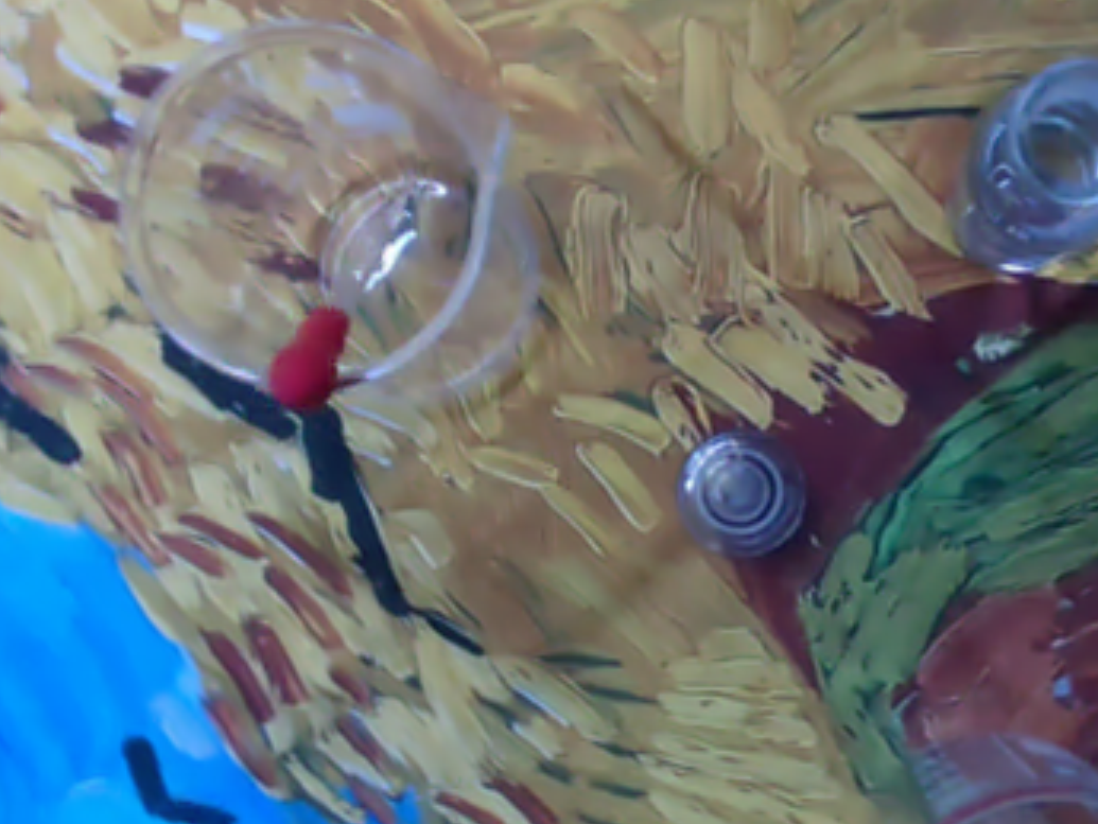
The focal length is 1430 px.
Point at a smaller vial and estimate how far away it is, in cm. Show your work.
Position in the image: (739, 478)
Opposite edges: (679, 496), (803, 496)
Size in the image = 803 - 679 = 124 px
Physical size ~ 3.7 cm
Depth = focal length * physical size / size in the image = 1430 * 3.7 / 124 = 42.7 cm
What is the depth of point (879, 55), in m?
0.425
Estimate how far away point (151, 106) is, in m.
0.440
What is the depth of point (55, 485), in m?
0.441
